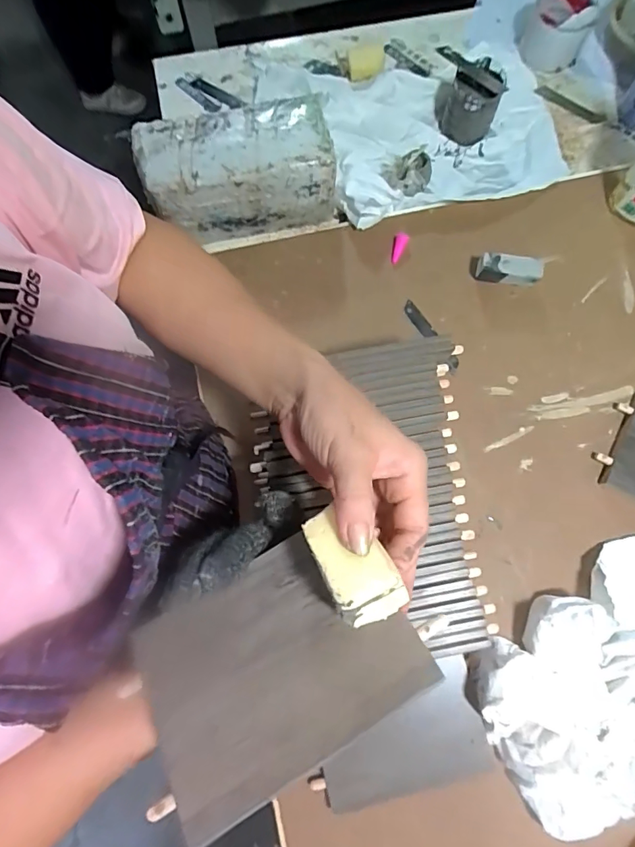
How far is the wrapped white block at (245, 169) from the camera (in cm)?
55.5
